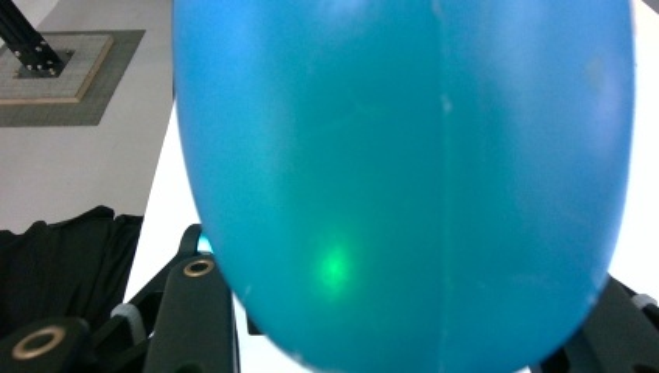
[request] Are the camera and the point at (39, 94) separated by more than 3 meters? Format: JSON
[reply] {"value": false}
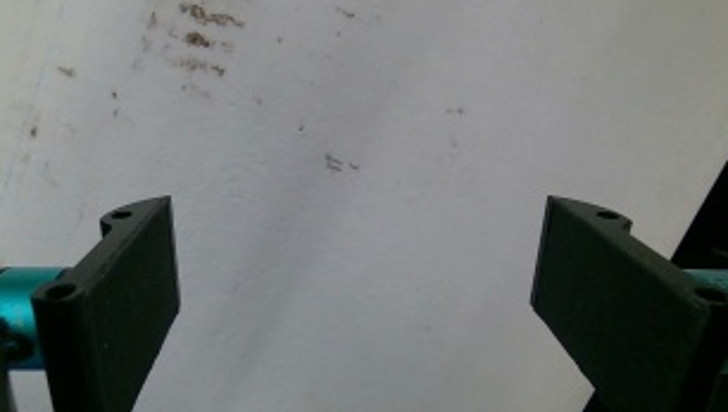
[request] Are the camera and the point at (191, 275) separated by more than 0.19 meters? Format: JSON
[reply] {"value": true}
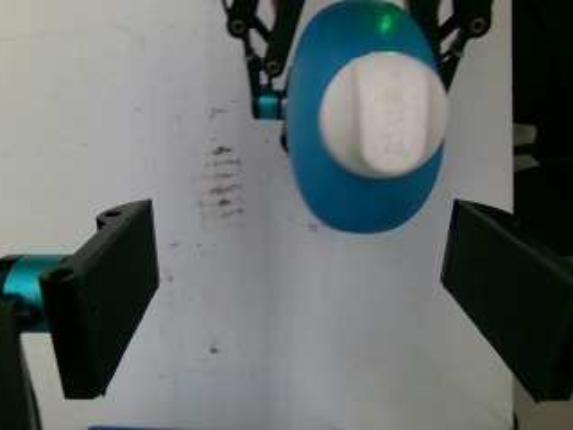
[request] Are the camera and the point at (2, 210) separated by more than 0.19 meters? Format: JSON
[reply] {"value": true}
